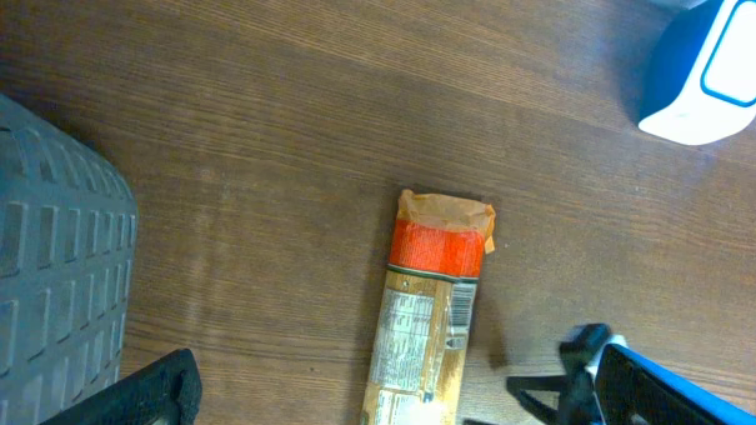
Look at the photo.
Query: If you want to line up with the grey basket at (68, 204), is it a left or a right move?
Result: Pretty sure it's left.
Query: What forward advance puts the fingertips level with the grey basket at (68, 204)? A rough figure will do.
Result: About 10 cm.
